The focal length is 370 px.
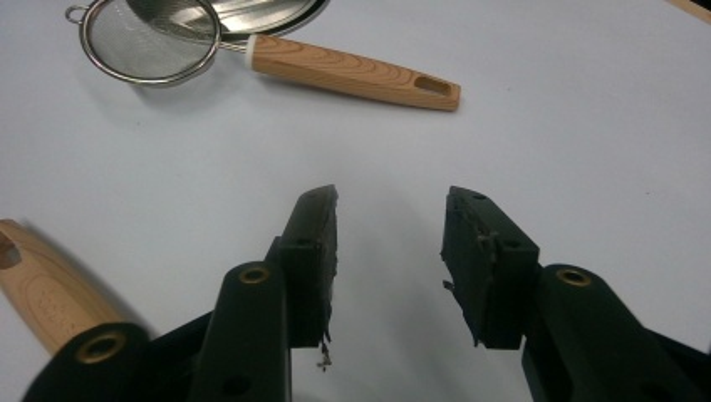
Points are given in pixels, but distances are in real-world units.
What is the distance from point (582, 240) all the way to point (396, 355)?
0.113 m

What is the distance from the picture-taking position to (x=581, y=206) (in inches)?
7.61

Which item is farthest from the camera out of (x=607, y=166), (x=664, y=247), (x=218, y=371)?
(x=607, y=166)

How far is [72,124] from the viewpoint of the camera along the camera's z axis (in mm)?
196

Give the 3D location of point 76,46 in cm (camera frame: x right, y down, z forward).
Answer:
(-17.2, -9.5, 22.3)

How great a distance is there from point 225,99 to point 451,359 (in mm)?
181

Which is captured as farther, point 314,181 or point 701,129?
point 701,129

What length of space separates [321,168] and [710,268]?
0.203 metres

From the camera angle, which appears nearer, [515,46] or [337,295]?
[337,295]

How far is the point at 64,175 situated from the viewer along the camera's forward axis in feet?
0.598

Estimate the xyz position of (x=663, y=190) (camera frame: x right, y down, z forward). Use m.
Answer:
(0.172, -0.006, 0.202)

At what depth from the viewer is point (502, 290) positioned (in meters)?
0.075

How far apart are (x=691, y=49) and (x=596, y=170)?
147mm

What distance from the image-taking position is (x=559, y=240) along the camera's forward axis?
0.184 m

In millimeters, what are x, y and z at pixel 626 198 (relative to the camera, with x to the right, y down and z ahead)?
(148, -1, 198)

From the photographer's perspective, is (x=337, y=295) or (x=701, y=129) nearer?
(x=337, y=295)

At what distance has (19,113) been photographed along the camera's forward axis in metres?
0.197

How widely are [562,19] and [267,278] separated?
0.979 ft

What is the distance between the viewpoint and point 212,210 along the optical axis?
17.9cm

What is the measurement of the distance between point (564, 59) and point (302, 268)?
25.4 cm

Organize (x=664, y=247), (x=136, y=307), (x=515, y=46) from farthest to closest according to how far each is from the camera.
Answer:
1. (x=515, y=46)
2. (x=664, y=247)
3. (x=136, y=307)

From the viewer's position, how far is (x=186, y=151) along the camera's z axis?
193 mm

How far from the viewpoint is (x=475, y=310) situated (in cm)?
8.1
